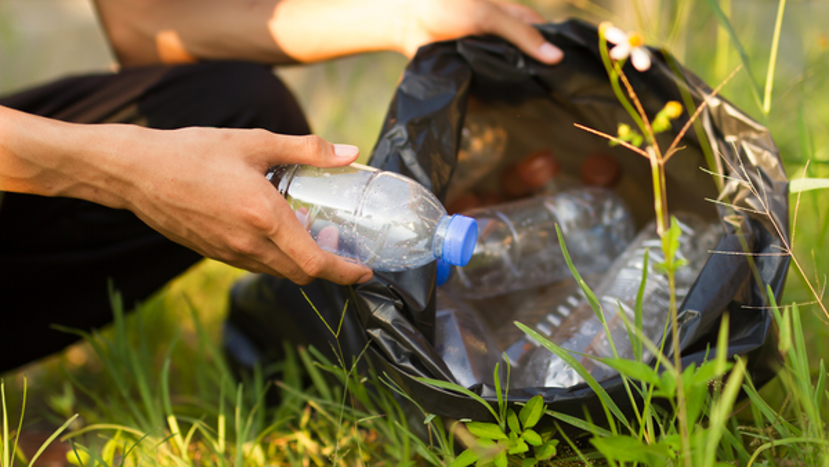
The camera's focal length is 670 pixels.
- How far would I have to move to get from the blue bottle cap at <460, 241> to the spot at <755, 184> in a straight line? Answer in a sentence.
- They're about 0.210m apart.
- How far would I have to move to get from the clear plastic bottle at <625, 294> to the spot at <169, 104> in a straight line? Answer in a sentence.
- They're about 0.430m apart.
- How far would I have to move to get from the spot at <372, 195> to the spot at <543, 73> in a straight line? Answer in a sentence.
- They're about 0.178m apart.
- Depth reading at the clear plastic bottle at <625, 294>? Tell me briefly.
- Approximately 0.569m.
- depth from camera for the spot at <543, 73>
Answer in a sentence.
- The camera is 0.530m from the spot at <543, 73>.
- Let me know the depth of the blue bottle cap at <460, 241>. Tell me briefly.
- Approximately 0.414m.
